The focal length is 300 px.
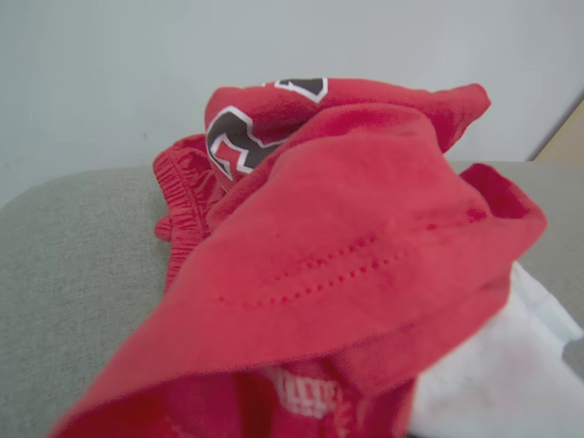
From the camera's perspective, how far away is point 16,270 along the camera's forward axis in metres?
0.173

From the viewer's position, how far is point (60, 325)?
14.7 cm

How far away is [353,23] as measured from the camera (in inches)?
19.24

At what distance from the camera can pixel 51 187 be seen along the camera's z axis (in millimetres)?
240

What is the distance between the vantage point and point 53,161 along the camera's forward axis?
0.448m

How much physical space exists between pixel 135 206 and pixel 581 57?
1019mm

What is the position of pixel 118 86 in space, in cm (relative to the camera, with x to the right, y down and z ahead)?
(-24.4, -18.7, 42.2)

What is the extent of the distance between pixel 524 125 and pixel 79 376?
104.4 centimetres

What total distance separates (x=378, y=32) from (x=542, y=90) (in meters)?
0.529

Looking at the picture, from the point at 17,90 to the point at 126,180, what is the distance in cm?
28.8

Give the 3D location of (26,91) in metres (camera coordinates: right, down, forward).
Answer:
(-0.347, -0.167, 0.381)

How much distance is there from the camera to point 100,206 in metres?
0.216

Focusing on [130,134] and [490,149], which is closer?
[130,134]

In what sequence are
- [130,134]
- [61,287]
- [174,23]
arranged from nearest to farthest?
[61,287]
[174,23]
[130,134]

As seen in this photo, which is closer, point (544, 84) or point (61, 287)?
point (61, 287)

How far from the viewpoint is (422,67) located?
58.9 centimetres

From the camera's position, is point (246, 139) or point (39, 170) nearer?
point (246, 139)

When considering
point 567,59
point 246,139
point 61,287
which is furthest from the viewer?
point 567,59

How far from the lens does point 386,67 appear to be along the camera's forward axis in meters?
0.560

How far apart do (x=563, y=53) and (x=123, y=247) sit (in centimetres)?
96.9

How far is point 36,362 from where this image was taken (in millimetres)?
133

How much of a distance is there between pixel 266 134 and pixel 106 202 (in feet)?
0.544

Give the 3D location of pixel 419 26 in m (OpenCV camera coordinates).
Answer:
(0.220, -0.333, 0.530)
